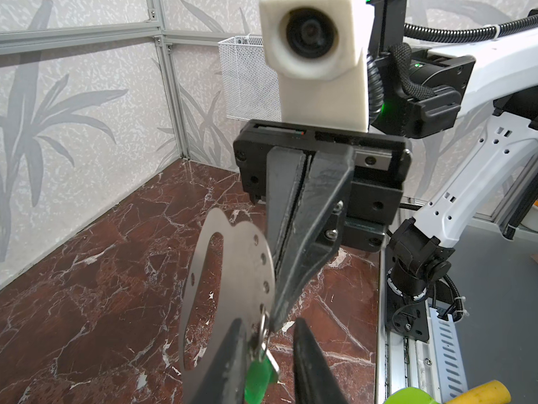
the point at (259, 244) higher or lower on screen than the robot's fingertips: Higher.
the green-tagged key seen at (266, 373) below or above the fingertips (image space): Below.
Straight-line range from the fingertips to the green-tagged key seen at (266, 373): 0.021 m.
